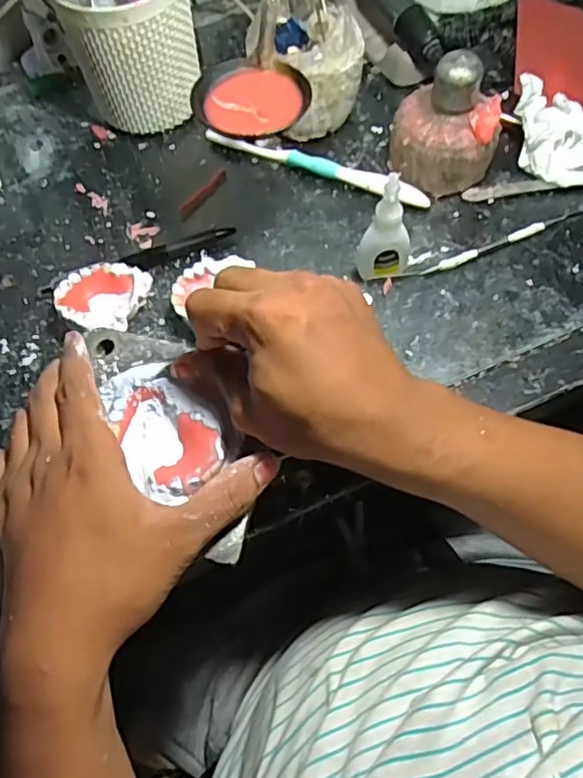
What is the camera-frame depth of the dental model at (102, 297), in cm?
42.4
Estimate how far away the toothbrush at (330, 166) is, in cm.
48.1
